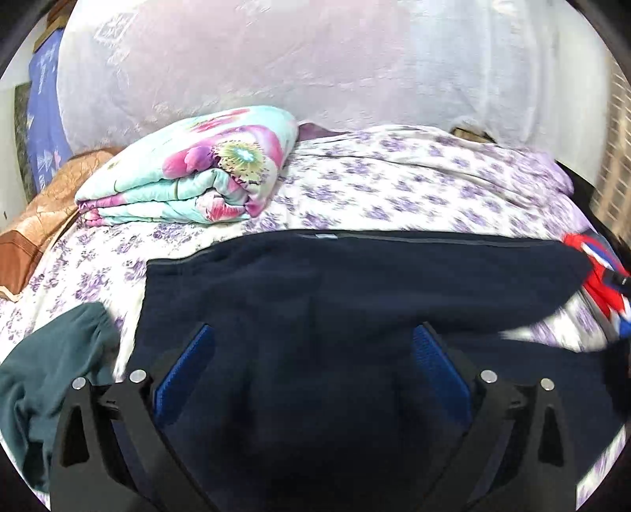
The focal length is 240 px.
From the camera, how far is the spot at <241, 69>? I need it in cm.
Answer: 49.9 centimetres
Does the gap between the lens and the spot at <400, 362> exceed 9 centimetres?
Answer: yes
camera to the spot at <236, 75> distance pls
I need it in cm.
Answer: 51.0 centimetres
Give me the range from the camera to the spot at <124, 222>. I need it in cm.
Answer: 34.7 centimetres
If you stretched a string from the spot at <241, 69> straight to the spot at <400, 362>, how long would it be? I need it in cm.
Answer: 74.0 centimetres
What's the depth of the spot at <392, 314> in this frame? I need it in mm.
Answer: 215 millimetres
